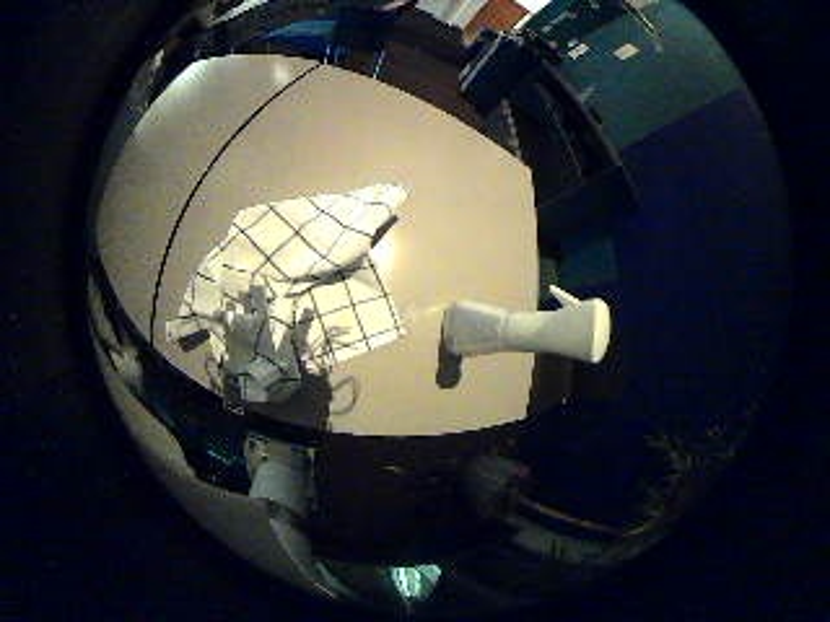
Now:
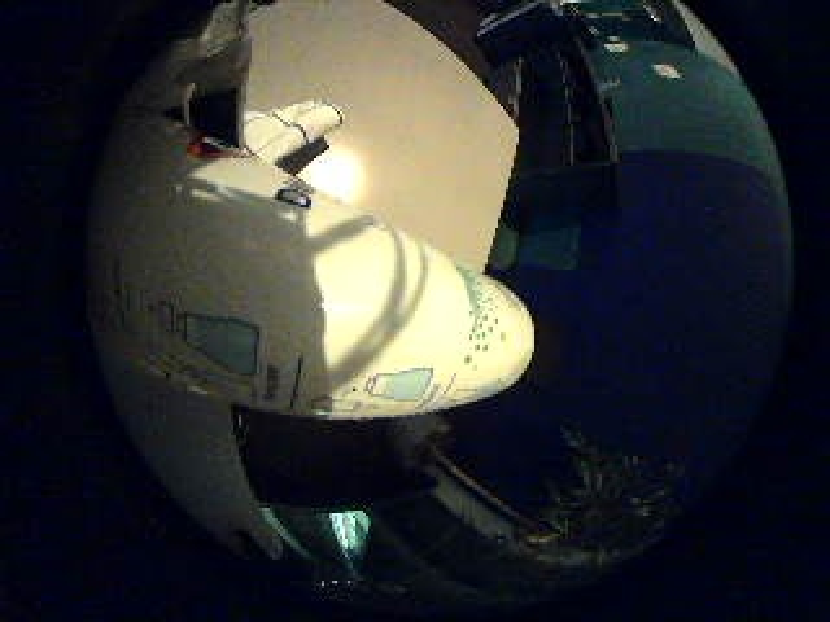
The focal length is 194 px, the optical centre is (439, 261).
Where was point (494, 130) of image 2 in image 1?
[506, 174]
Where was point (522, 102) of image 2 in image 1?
[521, 140]
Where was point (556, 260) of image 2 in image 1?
[598, 275]
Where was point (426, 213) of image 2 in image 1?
[481, 259]
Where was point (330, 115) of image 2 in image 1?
[401, 195]
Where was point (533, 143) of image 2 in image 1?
[542, 174]
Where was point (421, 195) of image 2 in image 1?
[474, 245]
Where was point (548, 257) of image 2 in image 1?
[590, 275]
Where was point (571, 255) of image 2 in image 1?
[611, 265]
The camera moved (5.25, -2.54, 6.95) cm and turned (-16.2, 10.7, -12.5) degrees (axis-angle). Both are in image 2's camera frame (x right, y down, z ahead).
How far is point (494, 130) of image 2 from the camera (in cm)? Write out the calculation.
Same point in image 1: (506, 174)
Lens distortion: too large to triangulate
Depth by eye ≈ 49.2 cm
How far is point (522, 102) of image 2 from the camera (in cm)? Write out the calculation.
Same point in image 1: (521, 140)
Lens distortion: too large to triangulate
Depth by eye ≈ 123.8 cm
